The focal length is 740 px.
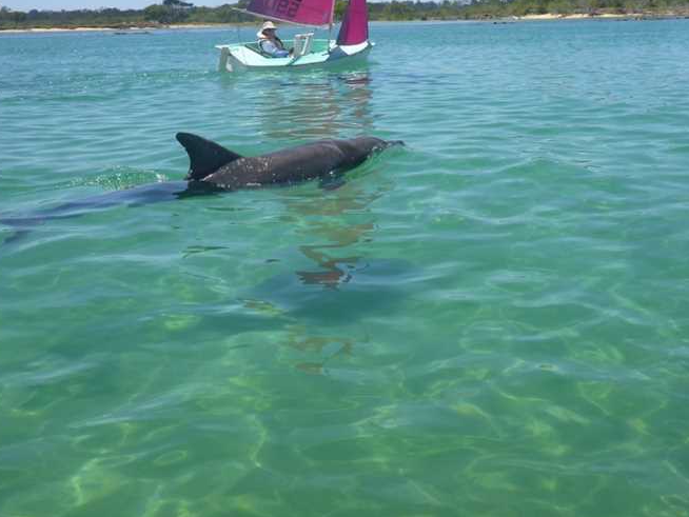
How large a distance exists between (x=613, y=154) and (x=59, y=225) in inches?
310

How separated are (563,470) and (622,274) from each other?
117 inches

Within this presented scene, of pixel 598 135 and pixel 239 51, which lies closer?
pixel 598 135

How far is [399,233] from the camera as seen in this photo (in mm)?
7855

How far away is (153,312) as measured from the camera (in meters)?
6.08

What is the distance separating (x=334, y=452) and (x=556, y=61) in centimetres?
3129

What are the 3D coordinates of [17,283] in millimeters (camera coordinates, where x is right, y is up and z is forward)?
(-3007, -231, 6843)

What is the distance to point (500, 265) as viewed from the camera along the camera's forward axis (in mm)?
6801

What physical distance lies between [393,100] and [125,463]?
54.3 feet

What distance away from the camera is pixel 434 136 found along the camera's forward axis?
1357 cm

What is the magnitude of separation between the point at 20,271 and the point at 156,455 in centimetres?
374

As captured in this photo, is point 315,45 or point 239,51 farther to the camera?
point 315,45

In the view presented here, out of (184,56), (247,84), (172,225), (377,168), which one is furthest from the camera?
(184,56)

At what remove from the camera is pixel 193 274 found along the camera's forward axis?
22.7ft

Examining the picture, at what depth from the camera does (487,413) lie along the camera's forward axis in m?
4.50

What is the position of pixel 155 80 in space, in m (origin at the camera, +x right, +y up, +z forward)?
(-7.34, 6.91, 28.66)

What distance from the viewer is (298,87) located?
76.9 ft

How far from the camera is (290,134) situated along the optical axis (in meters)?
14.3

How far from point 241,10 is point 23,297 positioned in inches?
1007

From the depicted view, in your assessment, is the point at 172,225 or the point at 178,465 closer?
the point at 178,465

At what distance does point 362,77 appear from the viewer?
26287 mm

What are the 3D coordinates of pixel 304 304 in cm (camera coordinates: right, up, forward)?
(-32, -38, 608)

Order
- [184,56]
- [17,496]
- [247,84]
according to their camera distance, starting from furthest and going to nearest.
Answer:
[184,56]
[247,84]
[17,496]
